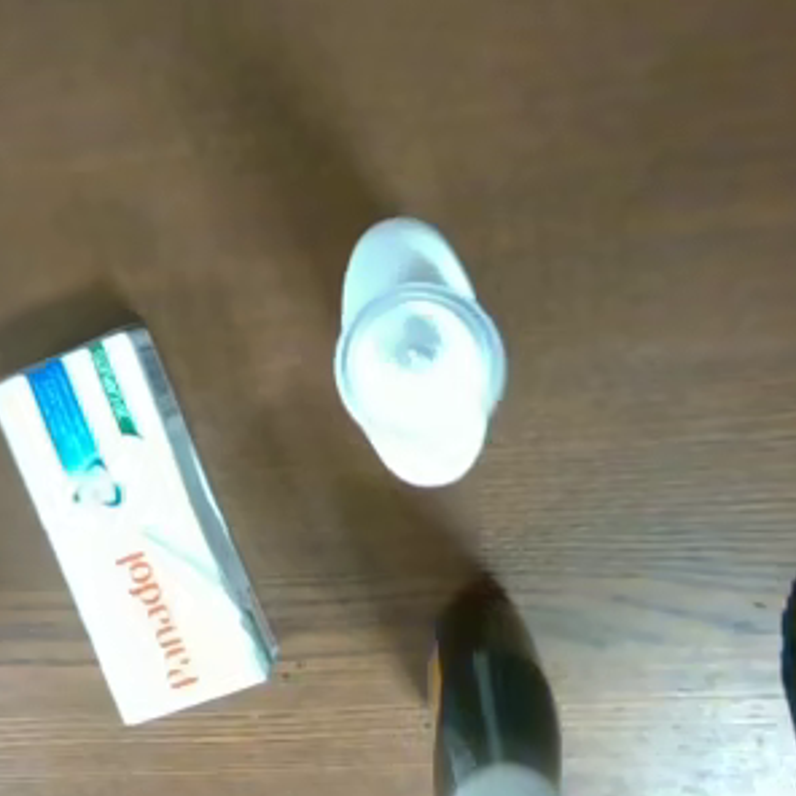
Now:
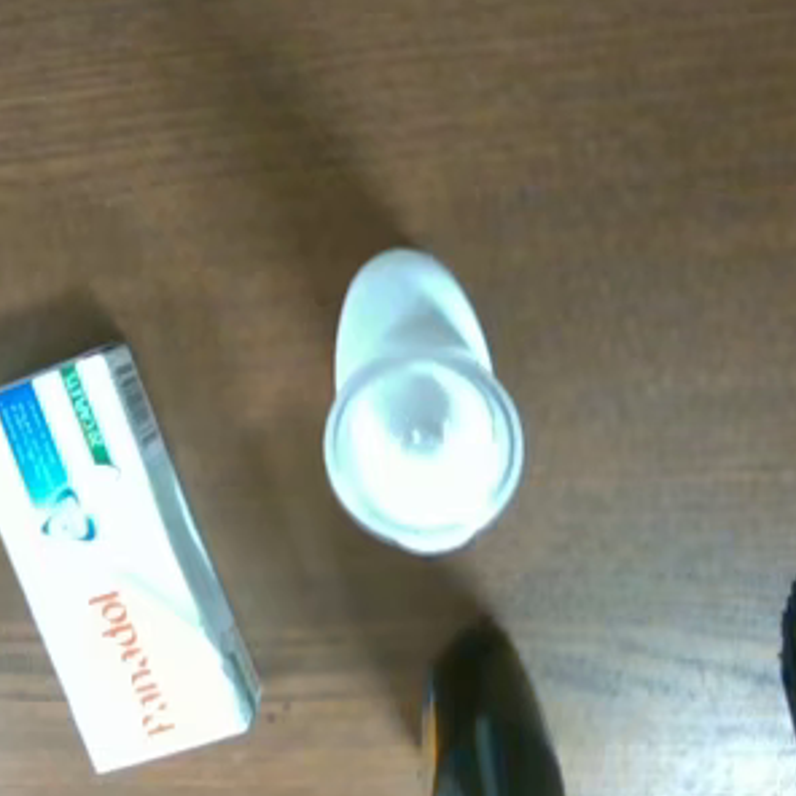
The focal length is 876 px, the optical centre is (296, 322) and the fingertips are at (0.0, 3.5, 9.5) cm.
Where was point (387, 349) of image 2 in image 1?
[386, 291]
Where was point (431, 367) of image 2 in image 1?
[424, 303]
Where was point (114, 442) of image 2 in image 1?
[139, 413]
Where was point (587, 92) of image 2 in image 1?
[565, 89]
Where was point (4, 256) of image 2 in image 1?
[32, 251]
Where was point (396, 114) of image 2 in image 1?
[390, 111]
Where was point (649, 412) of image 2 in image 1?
[630, 380]
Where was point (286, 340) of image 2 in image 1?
[294, 322]
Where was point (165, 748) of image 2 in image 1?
[190, 700]
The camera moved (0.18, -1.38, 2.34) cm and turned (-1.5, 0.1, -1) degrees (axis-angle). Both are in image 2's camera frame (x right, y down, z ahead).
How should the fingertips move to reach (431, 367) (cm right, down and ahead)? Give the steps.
Same point in image 1: (424, 303)
Lens distortion: small
With the camera's turn undone = (424, 303) rotated by (1.5, -0.1, 1) degrees = (423, 282)
Parallax in y = 282 − 367 = -85 px
Pixels from centre = 282 − 322 = -40 px
Depth = (focal length × move down − pixels from centre × move ahead) / parallax = (876 × (-1.38) − (-40) × 2.34) / (-85) = (-1208.88 − (-93.6)) / (-85) = -1115.28 / (-85) = 13.1 cm
Right of the camera = (x − centre x) × depth / focal length = (431 − 296) × 13.1 / 876 = 2.0 cm
Down from the camera = (y − centre y) × depth / focal length = (367 − 322) × 13.1 / 876 = 0.7 cm
Offset = (right, down, depth) − fingertips = (2.0, 0.7, 13.1) − (0.0, 3.5, 9.5) = (2.0, -2.8, 3.6) cm
If I closed now, would that point be between the fingertips? no
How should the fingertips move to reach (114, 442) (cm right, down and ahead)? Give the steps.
Same point in image 1: (139, 413)
Lens distortion: small
With the camera's turn undone = (139, 413) rotated by (1.5, -0.1, 1) degrees = (136, 387)
Parallax in y = 387 − 442 = -55 px
Pixels from centre = 387 − 322 = 65 px
Depth = (focal length × move down − pixels from centre × move ahead) / parallax = (876 × (-1.38) − 65 × 2.34) / (-55) = (-1208.88 − 152.1) / (-55) = -1360.98 / (-55) = 24.7 cm
Right of the camera = (x − centre x) × depth / focal length = (114 − 296) × 24.7 / 876 = -5.1 cm
Down from the camera = (y − centre y) × depth / focal length = (442 − 322) × 24.7 / 876 = 3.4 cm
Offset = (right, down, depth) − fingertips = (-5.1, 3.4, 24.7) − (0.0, 3.5, 9.5) = (-5.1, -0.1, 15.2) cm
If I closed now, would that point be between the fingertips? no
